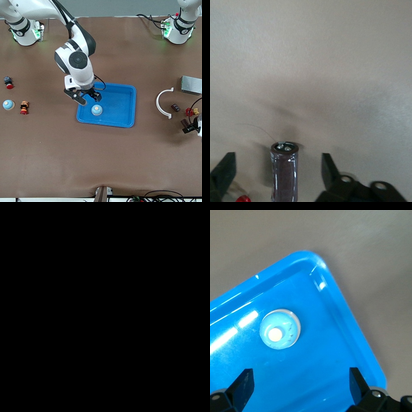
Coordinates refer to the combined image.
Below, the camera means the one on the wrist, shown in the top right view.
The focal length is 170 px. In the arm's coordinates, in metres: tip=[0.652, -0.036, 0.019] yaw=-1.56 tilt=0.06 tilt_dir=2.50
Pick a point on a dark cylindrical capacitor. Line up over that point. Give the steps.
Dark cylindrical capacitor: pixel (284, 171)
Where the gripper would land: (278, 162)
Gap right in the picture ~ 0.006 m
Gap up in the picture ~ -0.010 m
Picture right, in the arm's axes = (cos(yaw), sin(yaw)) = (cos(-1.56), sin(-1.56)) = (0.011, -1.000)
Picture up, in the arm's axes = (-sin(yaw), cos(yaw)) = (1.000, 0.011)
Move = gap right * picture right + gap up * picture up = 0.006 * (0.011, -1.000) + (-0.010) * (1.000, 0.011) = (-0.010, -0.006) m
Goal = tip + move = (0.652, -0.036) + (-0.010, -0.006) = (0.642, -0.042) m
Length of the move = sqrt((-0.010)**2 + (-0.006)**2) = 0.012 m
Lined up before moving (within 0.02 m)? 0.012 < 0.02, so yes
